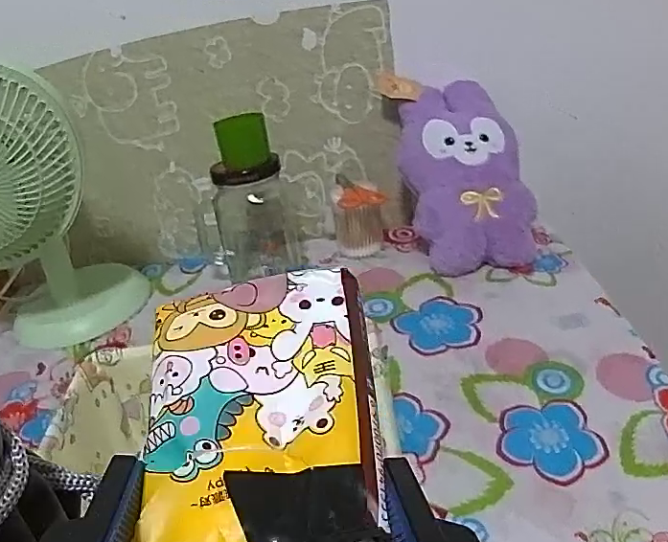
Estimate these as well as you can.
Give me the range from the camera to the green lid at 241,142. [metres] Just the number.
0.559

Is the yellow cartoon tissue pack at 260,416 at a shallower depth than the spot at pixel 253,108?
Yes

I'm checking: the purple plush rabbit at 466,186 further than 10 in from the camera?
Yes

